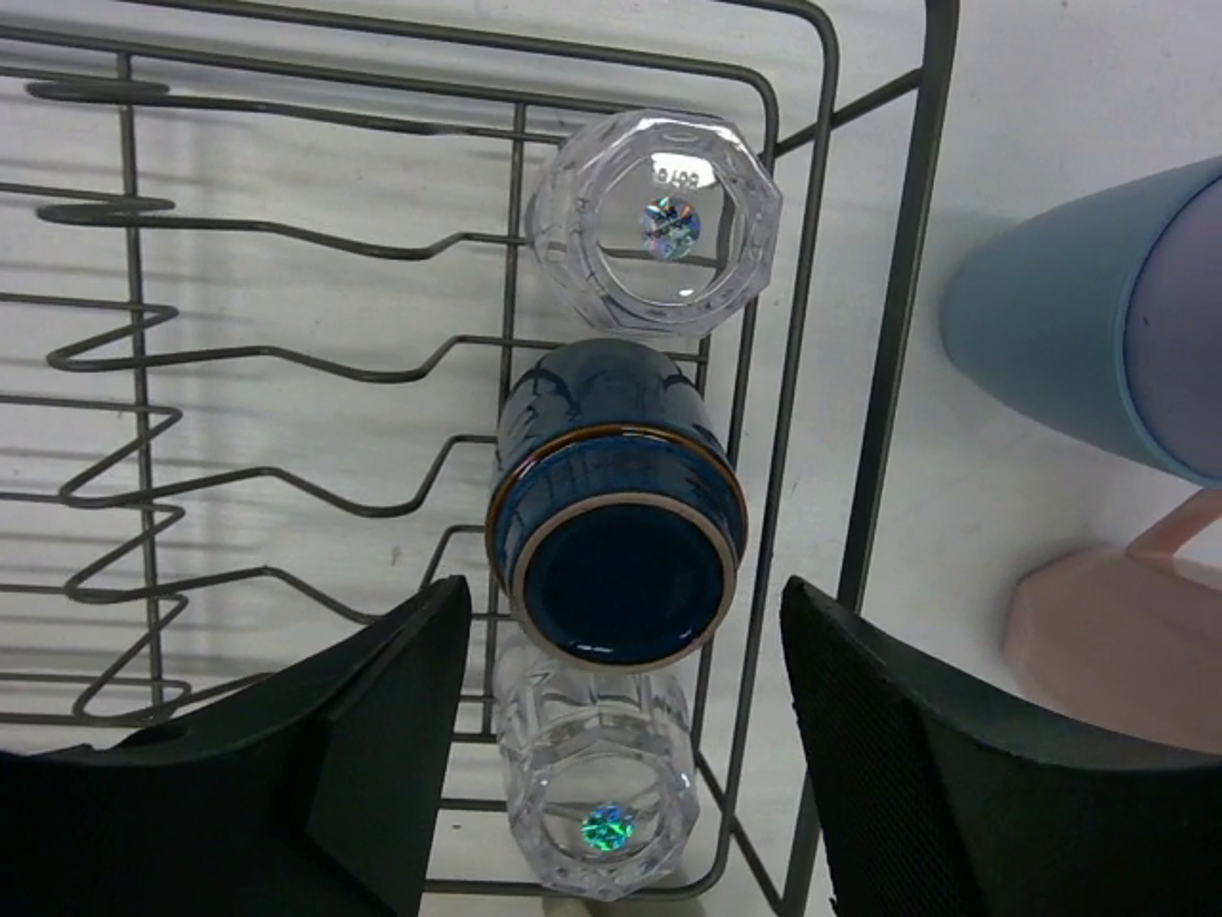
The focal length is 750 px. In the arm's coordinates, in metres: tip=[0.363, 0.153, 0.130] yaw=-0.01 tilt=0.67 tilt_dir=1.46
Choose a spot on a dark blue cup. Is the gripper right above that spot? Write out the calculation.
Dark blue cup: pixel (615, 518)
Spot straight below the gripper: (616, 544)
Offset right in the picture ≈ 0.000 m
Offset up in the picture ≈ 0.006 m
Picture right, in the arm's axes = (cos(yaw), sin(yaw)) = (cos(-0.01), sin(-0.01)) = (1.000, -0.010)
Picture up, in the arm's axes = (-sin(yaw), cos(yaw)) = (0.010, 1.000)
Move = offset right × picture right + offset up × picture up = 0.000 × (1.000, -0.010) + 0.006 × (0.010, 1.000) = (0.000, 0.006) m
New position = tip + move = (0.363, 0.153) + (0.000, 0.006) = (0.363, 0.159) m
Distance to move = √(0.000² + 0.006²) = 0.006 m
Lined up (within 0.02 m)? 0.006 < 0.02, so yes
